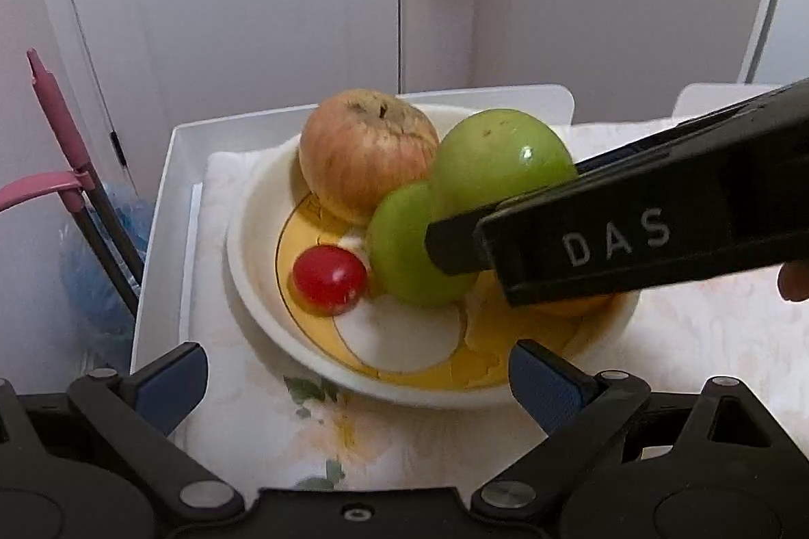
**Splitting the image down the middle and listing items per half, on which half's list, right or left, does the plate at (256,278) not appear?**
Right

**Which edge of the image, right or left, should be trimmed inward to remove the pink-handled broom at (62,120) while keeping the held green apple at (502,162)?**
Left

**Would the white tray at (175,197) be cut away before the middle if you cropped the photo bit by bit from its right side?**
No

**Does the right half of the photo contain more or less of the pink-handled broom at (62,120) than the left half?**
Less

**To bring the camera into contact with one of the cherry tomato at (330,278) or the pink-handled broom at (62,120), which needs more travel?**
The pink-handled broom

